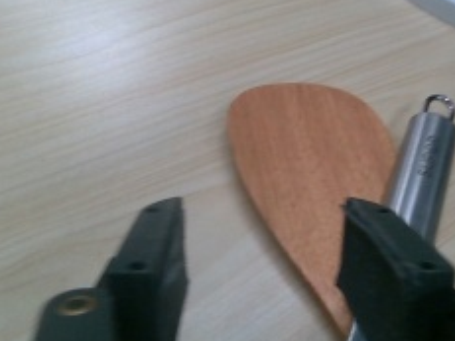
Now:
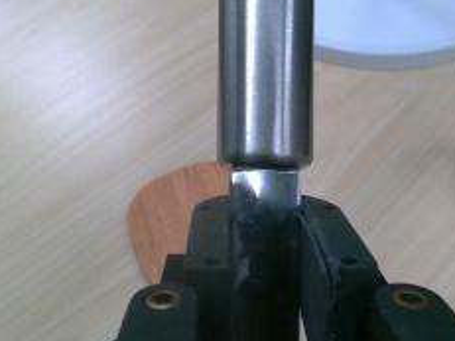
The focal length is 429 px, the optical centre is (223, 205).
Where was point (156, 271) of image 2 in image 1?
[257, 182]
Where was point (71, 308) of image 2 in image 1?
[141, 203]
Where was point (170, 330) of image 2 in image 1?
on the gripper
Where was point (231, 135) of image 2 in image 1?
moved
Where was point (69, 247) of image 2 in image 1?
[148, 137]
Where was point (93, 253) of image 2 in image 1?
[175, 150]
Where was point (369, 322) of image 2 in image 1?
on the gripper
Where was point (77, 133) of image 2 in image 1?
[171, 24]
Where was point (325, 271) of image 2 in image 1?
on the gripper
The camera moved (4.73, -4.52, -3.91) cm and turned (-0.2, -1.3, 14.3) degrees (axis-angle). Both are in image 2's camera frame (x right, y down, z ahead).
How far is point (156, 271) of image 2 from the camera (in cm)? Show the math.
In image 1: (257, 182)
Lens distortion: small
With the camera's turn undone = (257, 182) rotated by (0.2, 1.3, -14.3) degrees = (260, 172)
Disparity in x = 260 - 156 = 104 px
Pixels from centre = 260 - 223 = 37 px
Depth = (focal length × move right - pixels from centre × move ahead) / disparity = (429 × 4.73 - 37 × (-3.91)) / 104 = (2029.17 - (-144.67)) / 104 = 2173.84 / 104 = 20.9 cm
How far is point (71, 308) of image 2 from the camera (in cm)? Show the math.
In image 1: (141, 203)
Lens distortion: small
With the camera's turn undone = (141, 203) rotated by (0.2, 1.3, -14.3) degrees = (153, 221)
Disparity in y = 221 - 308 = -87 px
Pixels from centre = 221 - 205 = 16 px
Depth = (focal length × move down - pixels from centre × move ahead) / disparity = (429 × (-4.52) - 16 × (-3.91)) / (-87) = (-1939.08 - (-62.56)) / (-87) = -1876.52 / (-87) = 21.6 cm
